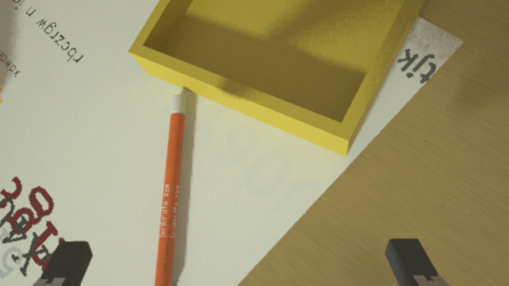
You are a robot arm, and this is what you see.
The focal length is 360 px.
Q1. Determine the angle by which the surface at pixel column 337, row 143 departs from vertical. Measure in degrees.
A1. 0°.

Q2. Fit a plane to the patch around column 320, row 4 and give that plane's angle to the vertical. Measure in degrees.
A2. 90°.

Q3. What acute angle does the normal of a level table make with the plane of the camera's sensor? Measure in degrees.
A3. 67°.

